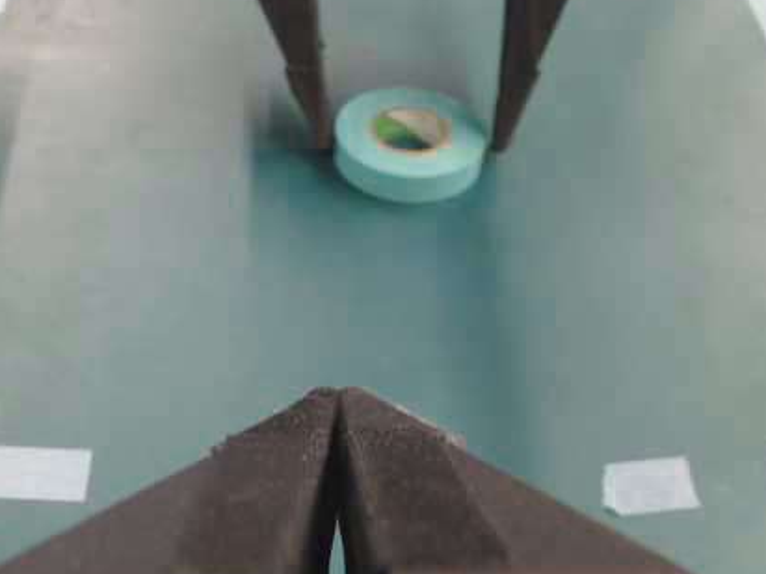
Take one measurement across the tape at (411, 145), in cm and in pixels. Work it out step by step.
Actual size ~ 5.5 cm
Opposite edges: (337, 144), (486, 144)
Apparent size = 486 - 337 = 149 px
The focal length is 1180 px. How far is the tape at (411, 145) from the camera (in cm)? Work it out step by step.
Distance = focal length * actual size / apparent size = 1180 * 5.5 / 149 = 43.6 cm
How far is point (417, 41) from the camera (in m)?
0.49
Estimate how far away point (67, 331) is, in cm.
36.6
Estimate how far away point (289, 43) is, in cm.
39.7
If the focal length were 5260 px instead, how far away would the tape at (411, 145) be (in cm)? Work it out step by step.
Distance = focal length * actual size / apparent size = 5260 * 5.5 / 149 = 194.2 cm
